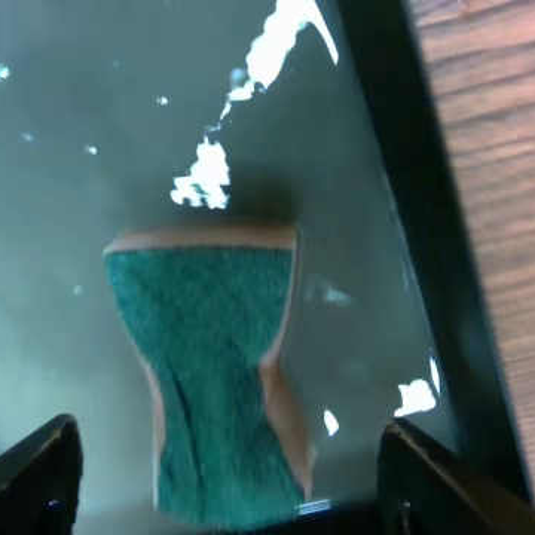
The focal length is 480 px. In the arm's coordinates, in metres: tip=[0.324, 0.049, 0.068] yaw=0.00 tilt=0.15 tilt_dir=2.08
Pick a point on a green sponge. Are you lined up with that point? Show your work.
Green sponge: at (199, 281)
Going straight down, the gripper lands at: (239, 345)
Gap right in the picture ≈ -0.011 m
Gap up in the picture ≈ 0.018 m
Picture right, in the arm's axes = (cos(yaw), sin(yaw)) = (cos(0.00), sin(0.00)) = (1.000, 0.000)
Picture up, in the arm's axes = (-sin(yaw), cos(yaw)) = (0.000, 1.000)
Move = gap right * picture right + gap up * picture up = -0.011 * (1.000, 0.000) + 0.018 * (0.000, 1.000) = (-0.011, 0.018) m
Goal = tip + move = (0.324, 0.049) + (-0.011, 0.018) = (0.313, 0.067) m
Length of the move = sqrt((-0.011)^2 + 0.018^2) = 0.021 m
Lined up (within 0.02 m)? 0.021 >= 0.02, so no
